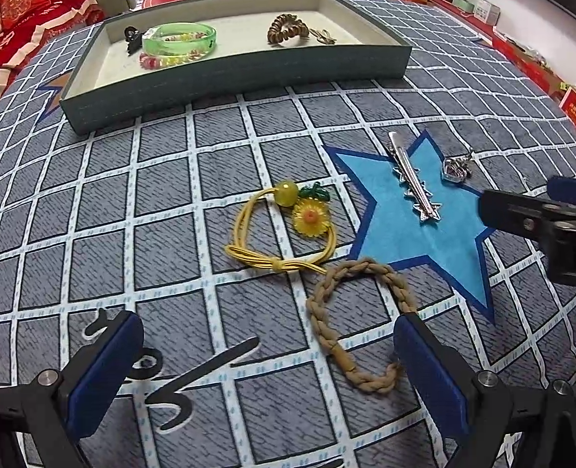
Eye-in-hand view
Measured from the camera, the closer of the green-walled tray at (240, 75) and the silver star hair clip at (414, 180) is the silver star hair clip.
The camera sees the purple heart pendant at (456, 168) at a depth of 0.18 meters.
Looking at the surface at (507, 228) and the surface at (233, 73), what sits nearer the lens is the surface at (507, 228).
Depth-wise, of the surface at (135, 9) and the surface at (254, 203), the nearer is the surface at (254, 203).
